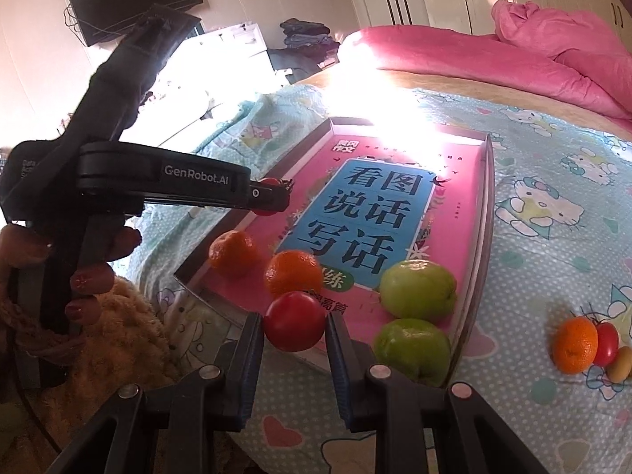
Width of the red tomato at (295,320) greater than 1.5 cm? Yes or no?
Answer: Yes.
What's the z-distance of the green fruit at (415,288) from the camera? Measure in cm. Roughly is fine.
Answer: 14 cm.
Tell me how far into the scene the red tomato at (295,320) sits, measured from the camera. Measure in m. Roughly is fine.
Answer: 0.11 m.
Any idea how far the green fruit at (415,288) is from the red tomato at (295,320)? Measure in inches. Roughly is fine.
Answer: 3 in.
